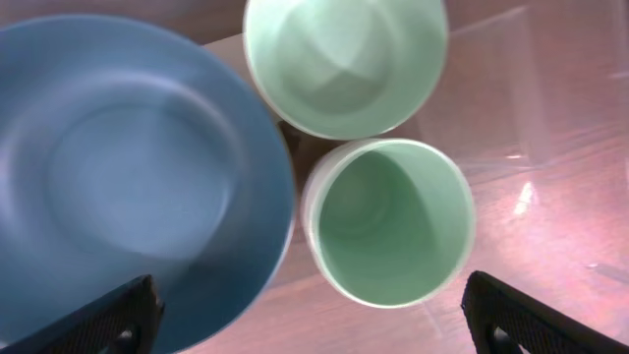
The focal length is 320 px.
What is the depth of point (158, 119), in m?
0.220
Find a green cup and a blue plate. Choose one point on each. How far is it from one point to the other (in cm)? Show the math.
Green cup: pixel (346, 55), depth ≈ 23.9 cm
Blue plate: pixel (147, 190), depth ≈ 23.0 cm
Offset across the image ≈ 17.6 cm
Depth offset = 23.9 - 23.0 = 0.9 cm
Distance = √(offset across the image² + depth offset²) = √(17.6² + 0.9²) = 17.6 cm
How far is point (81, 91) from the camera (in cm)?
19.6
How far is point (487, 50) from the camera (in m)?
0.267
